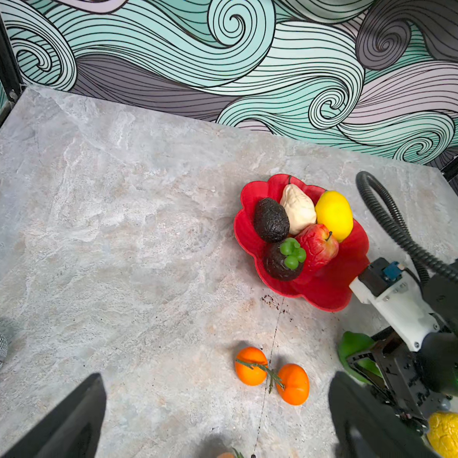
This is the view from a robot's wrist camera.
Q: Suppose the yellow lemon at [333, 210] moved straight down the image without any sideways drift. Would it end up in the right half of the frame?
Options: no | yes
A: yes
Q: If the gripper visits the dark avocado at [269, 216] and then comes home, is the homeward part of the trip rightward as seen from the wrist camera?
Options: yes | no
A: no
